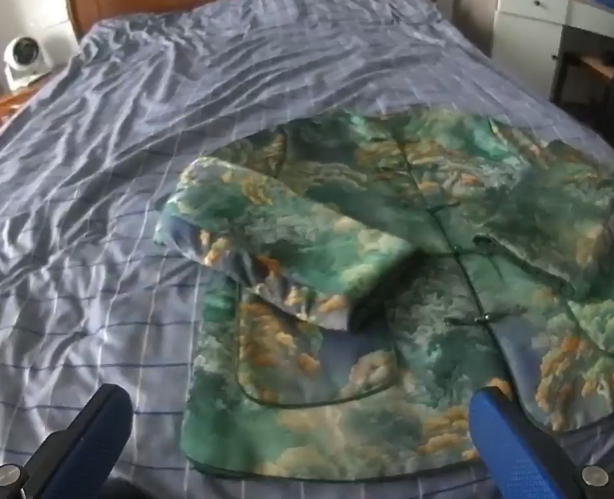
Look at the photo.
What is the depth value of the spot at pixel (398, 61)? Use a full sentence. The camera sees the spot at pixel (398, 61) at a depth of 100.3 cm.
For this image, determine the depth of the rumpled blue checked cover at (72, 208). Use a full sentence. Relative to the camera, the rumpled blue checked cover at (72, 208) sits at a depth of 53.3 cm.
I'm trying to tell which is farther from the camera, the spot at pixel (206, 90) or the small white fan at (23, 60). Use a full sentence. Comparing the small white fan at (23, 60) and the spot at pixel (206, 90), the more distant object is the small white fan at (23, 60).
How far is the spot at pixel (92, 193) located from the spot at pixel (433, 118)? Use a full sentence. The distance from the spot at pixel (92, 193) to the spot at pixel (433, 118) is 57.9 cm.
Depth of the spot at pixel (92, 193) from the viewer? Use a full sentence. The picture puts the spot at pixel (92, 193) at a depth of 55.7 cm.
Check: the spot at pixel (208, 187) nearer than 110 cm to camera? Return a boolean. true
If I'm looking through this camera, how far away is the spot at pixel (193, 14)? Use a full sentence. Looking through the camera, the spot at pixel (193, 14) is about 146.8 cm away.
